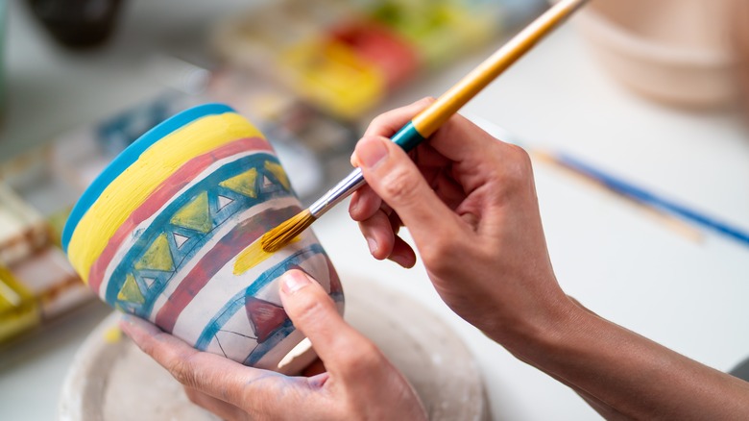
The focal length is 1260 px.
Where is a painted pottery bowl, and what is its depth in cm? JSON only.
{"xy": [197, 236], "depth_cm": 50.9}
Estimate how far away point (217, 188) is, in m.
0.511
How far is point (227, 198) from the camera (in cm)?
51.3
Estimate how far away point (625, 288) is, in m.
0.666
